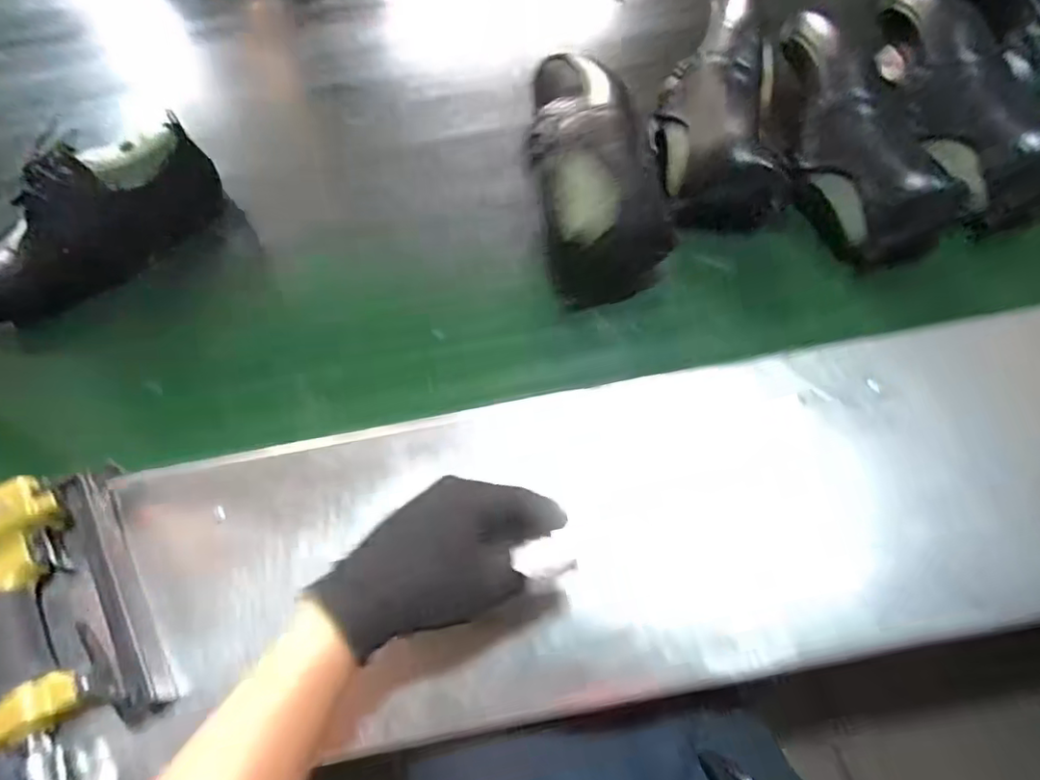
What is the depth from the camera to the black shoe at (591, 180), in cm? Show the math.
Edge pixels: (568, 52), (620, 301)
True size across the view ≈ 23.9 cm
Size in pixels = √((620 - 568)² + (301 - 52)²) = 254 px
Focal length ≈ 590 px
Distance from the camera = focal length × true size / size in pixels = 590 × 23.9 / 254 = 55.5 cm
